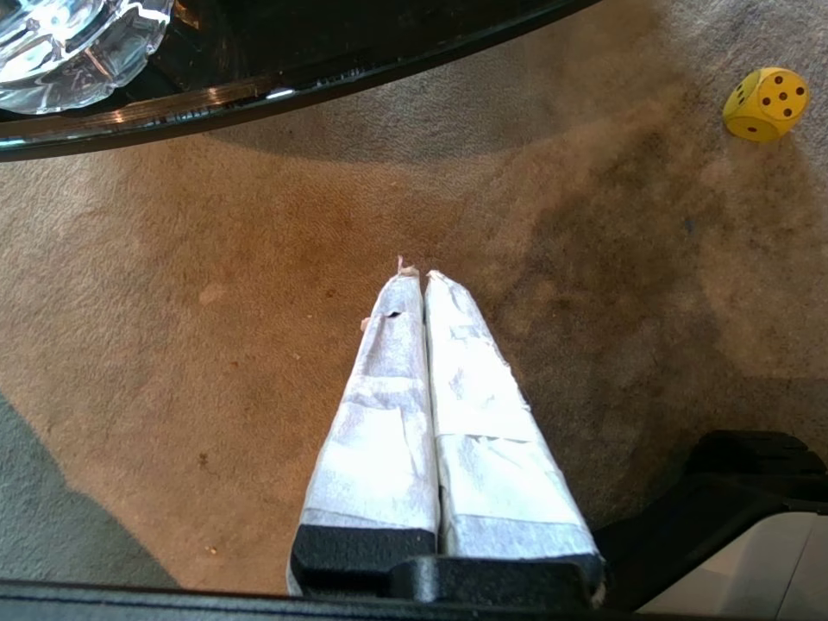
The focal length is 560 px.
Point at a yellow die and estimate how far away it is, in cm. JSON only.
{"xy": [768, 102], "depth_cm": 52.7}
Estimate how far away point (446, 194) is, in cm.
58.9
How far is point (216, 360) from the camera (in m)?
0.60
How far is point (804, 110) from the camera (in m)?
0.53
